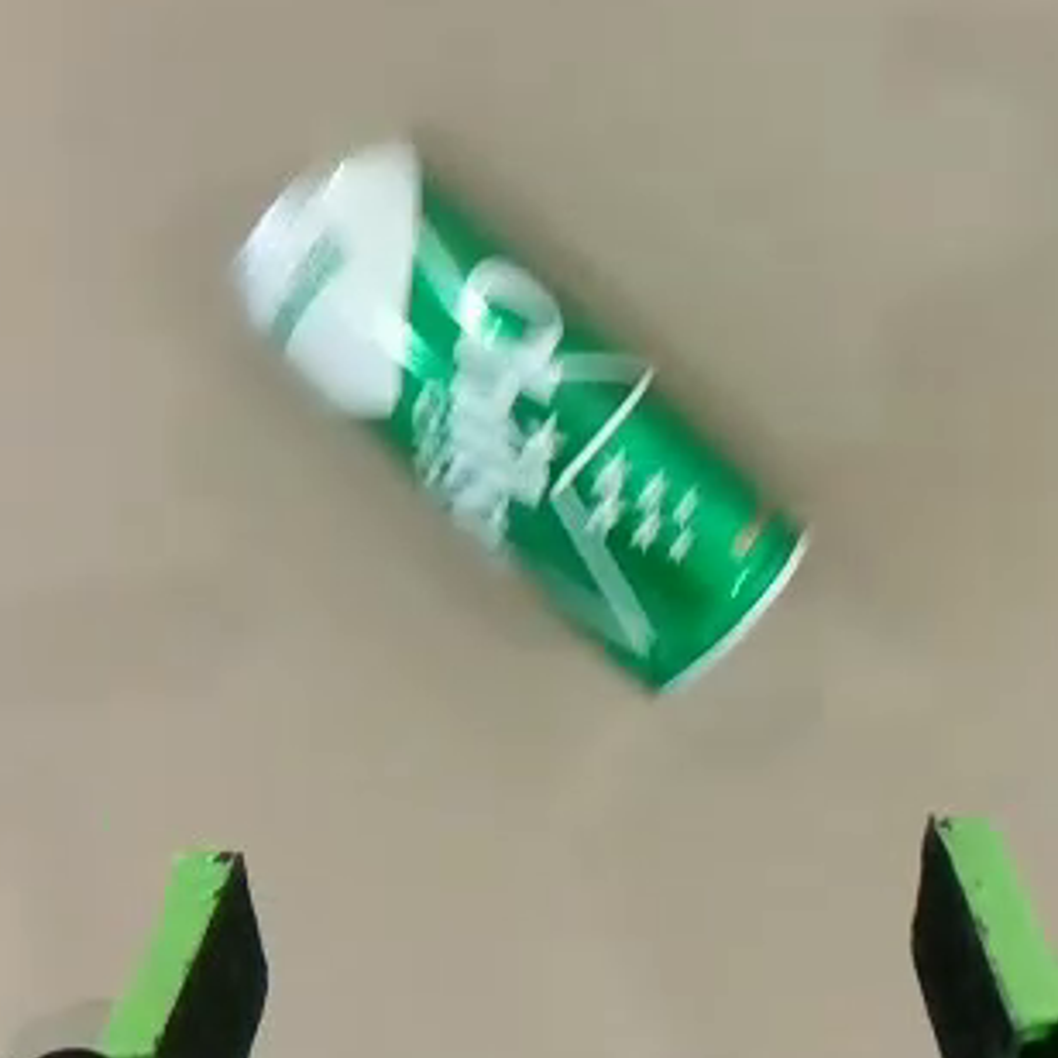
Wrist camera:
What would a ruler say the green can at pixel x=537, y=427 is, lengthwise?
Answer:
I'd put the green can at pixel x=537, y=427 at 4.9 inches.
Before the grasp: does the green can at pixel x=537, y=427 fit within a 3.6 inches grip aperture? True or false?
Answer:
True.
